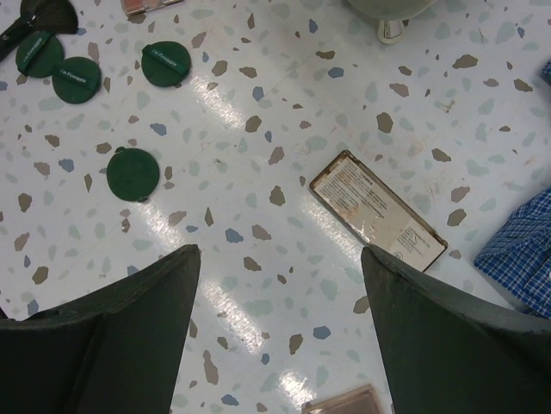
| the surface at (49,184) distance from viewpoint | 345 mm. |
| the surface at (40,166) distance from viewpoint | 348 mm. |
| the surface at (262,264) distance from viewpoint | 322 mm. |
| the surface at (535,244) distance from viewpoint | 289 mm. |
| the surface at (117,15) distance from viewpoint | 366 mm. |
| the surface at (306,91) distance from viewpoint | 341 mm. |
